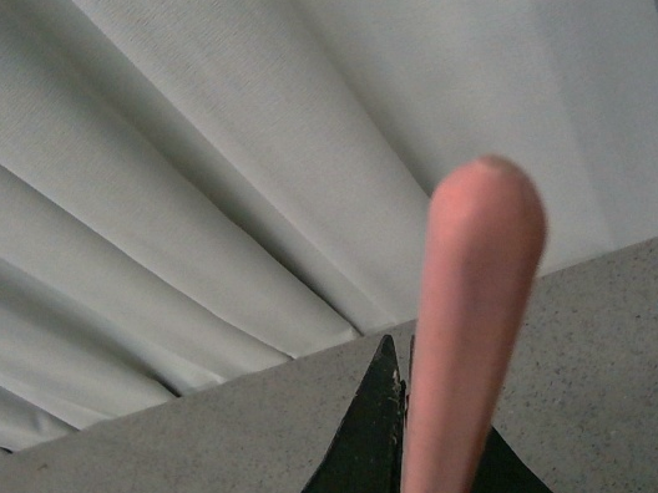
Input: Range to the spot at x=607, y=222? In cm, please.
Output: 35.9
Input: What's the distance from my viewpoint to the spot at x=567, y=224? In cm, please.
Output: 37.4
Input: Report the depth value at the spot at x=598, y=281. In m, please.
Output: 0.374
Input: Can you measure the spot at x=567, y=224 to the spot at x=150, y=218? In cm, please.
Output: 31.2
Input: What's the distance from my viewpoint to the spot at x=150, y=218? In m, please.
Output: 0.359
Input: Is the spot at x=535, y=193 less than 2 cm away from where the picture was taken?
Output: Nope.
